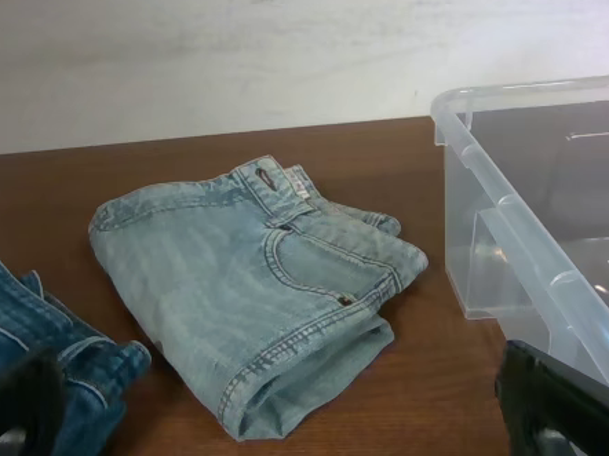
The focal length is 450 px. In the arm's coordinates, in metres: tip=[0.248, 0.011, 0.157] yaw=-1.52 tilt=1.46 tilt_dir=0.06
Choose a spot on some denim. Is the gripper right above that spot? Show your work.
Denim: at (256, 270)
Where the gripper would land: below the picture
Offset right in the picture ≈ -0.033 m
Offset up in the picture ≈ 0.194 m
Picture right, in the arm's axes = (cos(yaw), sin(yaw)) = (cos(-1.52), sin(-1.52)) = (0.051, -0.999)
Picture up, in the arm's axes = (-sin(yaw), cos(yaw)) = (0.999, 0.051)
Move = offset right × picture right + offset up × picture up = -0.033 × (0.051, -0.999) + 0.194 × (0.999, 0.051) = (0.192, 0.043) m
Target = tip + move = (0.248, 0.011) + (0.192, 0.043) = (0.440, 0.054) m
Distance to move = √(0.192² + 0.043²) = 0.197 m
Lined up (within 0.02 m)? 0.197 ≥ 0.02, so no
